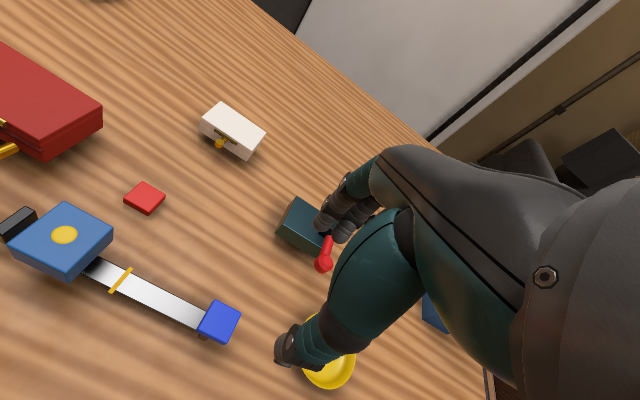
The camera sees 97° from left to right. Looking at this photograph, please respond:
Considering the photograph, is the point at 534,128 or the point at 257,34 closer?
the point at 257,34

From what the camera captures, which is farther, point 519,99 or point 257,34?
point 519,99

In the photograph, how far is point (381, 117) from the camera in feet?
3.132

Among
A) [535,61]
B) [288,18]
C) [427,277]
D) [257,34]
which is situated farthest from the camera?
[288,18]

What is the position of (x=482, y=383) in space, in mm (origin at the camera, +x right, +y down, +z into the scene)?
(326, 368, 571)

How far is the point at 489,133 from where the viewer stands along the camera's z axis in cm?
262.4

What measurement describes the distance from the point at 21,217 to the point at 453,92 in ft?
5.054

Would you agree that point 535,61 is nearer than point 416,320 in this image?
No

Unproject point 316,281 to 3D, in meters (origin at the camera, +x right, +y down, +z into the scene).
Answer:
(-0.006, 0.140, 0.490)

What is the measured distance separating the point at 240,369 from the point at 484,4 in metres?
1.461

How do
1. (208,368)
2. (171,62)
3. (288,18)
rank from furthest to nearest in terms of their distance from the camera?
1. (288,18)
2. (171,62)
3. (208,368)

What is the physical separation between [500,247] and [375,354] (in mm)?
491

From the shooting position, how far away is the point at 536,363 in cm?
4.5

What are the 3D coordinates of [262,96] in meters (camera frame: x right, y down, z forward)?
(-0.136, -0.246, 0.675)

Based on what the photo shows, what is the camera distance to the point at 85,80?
45.7cm

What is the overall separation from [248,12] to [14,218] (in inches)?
31.80

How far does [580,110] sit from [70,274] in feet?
10.519

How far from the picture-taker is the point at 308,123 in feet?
2.352

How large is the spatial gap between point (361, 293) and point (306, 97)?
75.1 centimetres

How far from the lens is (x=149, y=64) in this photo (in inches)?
21.40

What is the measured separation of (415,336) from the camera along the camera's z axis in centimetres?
54.3

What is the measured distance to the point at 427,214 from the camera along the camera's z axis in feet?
0.253

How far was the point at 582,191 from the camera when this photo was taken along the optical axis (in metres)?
2.097
